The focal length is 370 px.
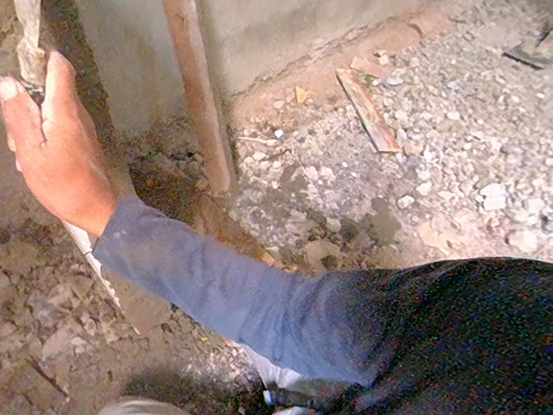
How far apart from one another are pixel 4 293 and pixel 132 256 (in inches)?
33.22

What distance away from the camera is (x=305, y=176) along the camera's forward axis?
125.1 centimetres

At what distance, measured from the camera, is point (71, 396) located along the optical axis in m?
0.773

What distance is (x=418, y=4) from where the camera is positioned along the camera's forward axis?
75.97 inches

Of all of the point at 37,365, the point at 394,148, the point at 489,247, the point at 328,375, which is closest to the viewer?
the point at 328,375

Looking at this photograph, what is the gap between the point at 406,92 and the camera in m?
1.632

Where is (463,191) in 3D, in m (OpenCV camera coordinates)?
(0.615, -0.052, 1.298)

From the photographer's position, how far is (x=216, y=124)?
1.017 meters

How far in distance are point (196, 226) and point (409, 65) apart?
1.352 metres

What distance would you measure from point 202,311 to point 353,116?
1.248 meters

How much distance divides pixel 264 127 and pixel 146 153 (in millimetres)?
444

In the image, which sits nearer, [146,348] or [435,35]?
[146,348]

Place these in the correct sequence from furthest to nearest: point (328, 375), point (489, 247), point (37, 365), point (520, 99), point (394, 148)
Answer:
point (520, 99), point (394, 148), point (489, 247), point (37, 365), point (328, 375)

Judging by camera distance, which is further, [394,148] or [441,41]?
[441,41]

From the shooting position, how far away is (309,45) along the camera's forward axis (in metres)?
1.523

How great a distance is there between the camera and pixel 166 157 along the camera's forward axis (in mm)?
1208

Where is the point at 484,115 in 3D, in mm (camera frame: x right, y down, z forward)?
(832, -369, 1582)

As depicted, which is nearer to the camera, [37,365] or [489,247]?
[37,365]

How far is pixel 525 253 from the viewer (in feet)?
3.925

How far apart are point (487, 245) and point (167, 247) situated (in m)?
1.111

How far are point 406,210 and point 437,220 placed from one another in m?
0.091

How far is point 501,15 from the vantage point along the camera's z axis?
2.269m

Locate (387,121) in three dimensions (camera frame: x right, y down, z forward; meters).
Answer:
(0.430, -0.336, 1.500)
